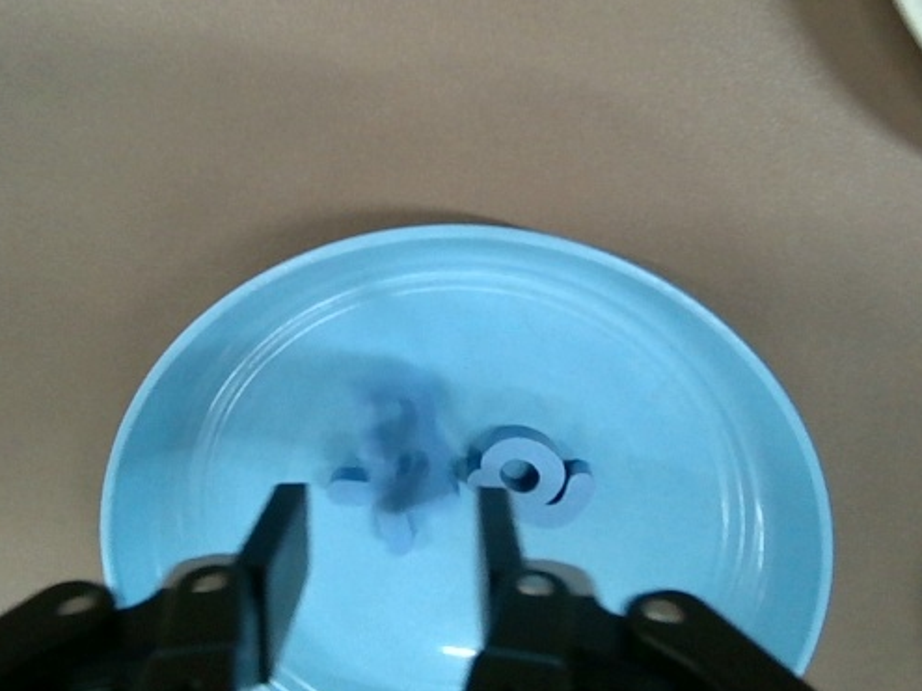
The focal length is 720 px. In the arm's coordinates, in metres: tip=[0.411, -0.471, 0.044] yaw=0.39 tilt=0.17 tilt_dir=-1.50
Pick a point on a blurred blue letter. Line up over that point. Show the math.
Blurred blue letter: at (393, 464)
Where the gripper would land: (407, 455)
Error right in the picture ≈ -0.003 m
Error up in the picture ≈ -0.003 m
Picture right, in the arm's axes = (cos(yaw), sin(yaw)) = (cos(0.39), sin(0.39)) = (0.925, 0.380)
Picture up, in the arm's axes = (-sin(yaw), cos(yaw)) = (-0.380, 0.925)
Move = error right × picture right + error up × picture up = -0.003 × (0.925, 0.380) + (-0.003) × (-0.380, 0.925) = (-0.002, -0.004) m
Target = tip + move = (0.411, -0.471) + (-0.002, -0.004) = (0.409, -0.475) m
Length of the move = √((-0.002)² + (-0.004)²) = 0.004 m
Lined up already (within 0.02 m)? 0.004 < 0.02, so yes
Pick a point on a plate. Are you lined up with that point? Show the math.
Plate: at (244, 379)
Where the gripper would land: (407, 455)
Error right in the picture ≈ -0.044 m
Error up in the picture ≈ 0.025 m
Picture right, in the arm's axes = (cos(yaw), sin(yaw)) = (cos(0.39), sin(0.39)) = (0.925, 0.380)
Picture up, in the arm's axes = (-sin(yaw), cos(yaw)) = (-0.380, 0.925)
Move = error right × picture right + error up × picture up = -0.044 × (0.925, 0.380) + 0.025 × (-0.380, 0.925) = (-0.050, 0.006) m
Target = tip + move = (0.411, -0.471) + (-0.050, 0.006) = (0.361, -0.465) m
Length of the move = √((-0.050)² + 0.006²) = 0.050 m
Lined up (within 0.02 m)? 0.050 ≥ 0.02, so no
